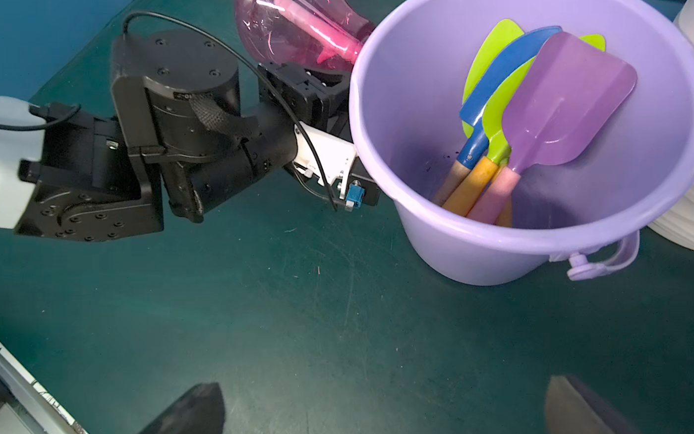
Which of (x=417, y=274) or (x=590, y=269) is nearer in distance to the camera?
(x=590, y=269)

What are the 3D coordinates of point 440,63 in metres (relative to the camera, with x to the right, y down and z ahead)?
(0.085, -0.127, 0.292)

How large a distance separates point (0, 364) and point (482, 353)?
530mm

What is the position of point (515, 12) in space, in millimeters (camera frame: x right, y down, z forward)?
(138, -154, 263)

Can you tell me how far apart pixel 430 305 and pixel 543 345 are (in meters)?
0.11

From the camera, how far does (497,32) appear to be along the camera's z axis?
27.6 cm

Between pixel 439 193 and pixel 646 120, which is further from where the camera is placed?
pixel 439 193

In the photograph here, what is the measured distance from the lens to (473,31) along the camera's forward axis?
278mm

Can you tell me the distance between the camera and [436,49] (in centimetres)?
28.2

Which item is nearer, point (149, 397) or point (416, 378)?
point (416, 378)

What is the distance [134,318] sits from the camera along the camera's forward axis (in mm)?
394

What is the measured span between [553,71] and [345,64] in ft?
0.79

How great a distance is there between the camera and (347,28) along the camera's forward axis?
0.41 meters

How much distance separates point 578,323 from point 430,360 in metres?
0.14

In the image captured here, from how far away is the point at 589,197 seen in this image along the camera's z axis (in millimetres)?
260

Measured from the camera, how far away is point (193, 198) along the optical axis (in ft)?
0.85

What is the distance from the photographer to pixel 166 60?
212 mm
